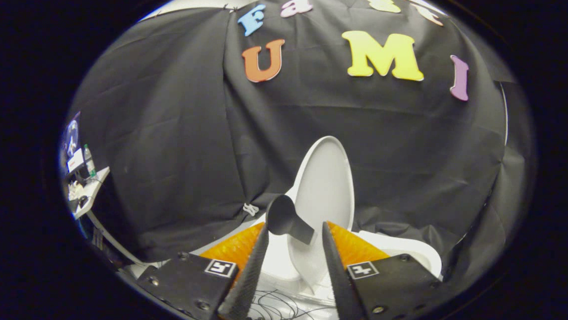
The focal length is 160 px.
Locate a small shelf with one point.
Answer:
(90, 192)

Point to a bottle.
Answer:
(89, 160)

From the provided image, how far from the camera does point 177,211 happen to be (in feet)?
2.997

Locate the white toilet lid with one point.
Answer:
(326, 179)

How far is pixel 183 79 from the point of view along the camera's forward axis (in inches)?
28.99

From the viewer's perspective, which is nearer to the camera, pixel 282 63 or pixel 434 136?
pixel 434 136

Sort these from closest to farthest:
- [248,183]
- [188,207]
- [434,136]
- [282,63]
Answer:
[434,136] → [282,63] → [188,207] → [248,183]

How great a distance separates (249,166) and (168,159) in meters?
0.664

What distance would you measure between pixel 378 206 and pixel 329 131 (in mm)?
668

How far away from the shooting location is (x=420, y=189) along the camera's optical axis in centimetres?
69.0

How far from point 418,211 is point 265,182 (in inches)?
48.62

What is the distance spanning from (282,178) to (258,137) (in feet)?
1.326

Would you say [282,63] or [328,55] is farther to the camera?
[282,63]

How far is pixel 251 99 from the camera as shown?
3.301 feet

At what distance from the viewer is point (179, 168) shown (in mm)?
914

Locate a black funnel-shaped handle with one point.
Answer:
(286,219)

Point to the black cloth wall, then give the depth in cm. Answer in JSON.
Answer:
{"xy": [177, 154], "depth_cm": 87.8}

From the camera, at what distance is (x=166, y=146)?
795 mm

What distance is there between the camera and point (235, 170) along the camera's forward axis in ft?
4.250

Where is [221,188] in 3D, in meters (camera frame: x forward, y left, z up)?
(1.223, 0.514, -0.259)

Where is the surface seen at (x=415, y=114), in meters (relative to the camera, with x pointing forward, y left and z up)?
(0.560, -0.648, 0.270)

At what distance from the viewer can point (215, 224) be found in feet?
3.801
